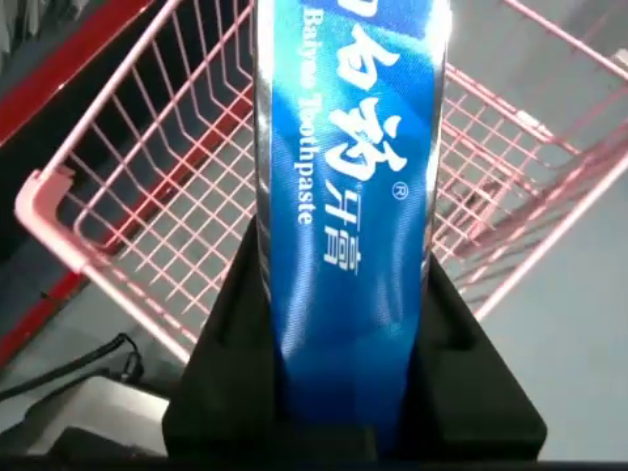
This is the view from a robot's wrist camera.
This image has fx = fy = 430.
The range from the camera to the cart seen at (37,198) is 32 centimeters.
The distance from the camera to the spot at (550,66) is 114 centimeters.
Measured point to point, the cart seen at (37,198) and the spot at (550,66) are 123 centimeters apart.
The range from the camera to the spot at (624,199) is 106 centimeters.
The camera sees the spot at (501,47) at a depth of 115 centimeters.
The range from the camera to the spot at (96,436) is 75 centimeters.
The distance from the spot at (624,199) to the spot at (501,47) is 48 centimeters.
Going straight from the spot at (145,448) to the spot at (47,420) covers 19 centimeters.
